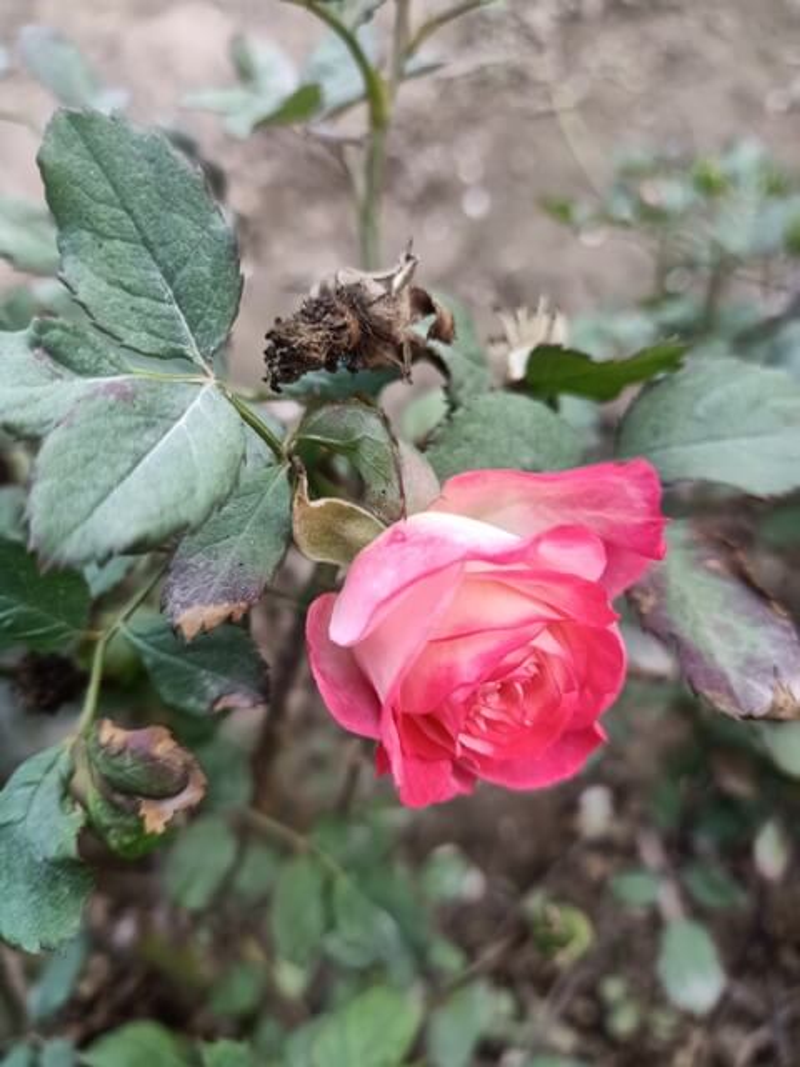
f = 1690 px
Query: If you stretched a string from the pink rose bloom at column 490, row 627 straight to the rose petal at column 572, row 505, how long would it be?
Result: about 0.032 meters
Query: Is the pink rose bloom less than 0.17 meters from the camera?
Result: no
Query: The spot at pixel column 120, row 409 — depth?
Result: about 0.304 meters
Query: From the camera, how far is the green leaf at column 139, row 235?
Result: about 0.326 meters
